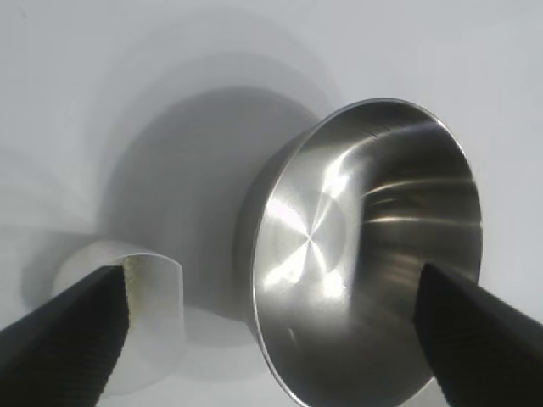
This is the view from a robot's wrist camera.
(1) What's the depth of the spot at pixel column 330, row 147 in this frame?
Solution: 34.2 cm
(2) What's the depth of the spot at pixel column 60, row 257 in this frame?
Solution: 28.3 cm
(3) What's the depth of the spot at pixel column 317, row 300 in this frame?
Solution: 36.8 cm
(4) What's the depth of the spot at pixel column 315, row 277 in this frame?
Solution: 36.7 cm
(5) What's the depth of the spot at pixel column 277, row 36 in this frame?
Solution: 36.3 cm
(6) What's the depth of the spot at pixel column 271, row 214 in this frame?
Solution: 34.6 cm
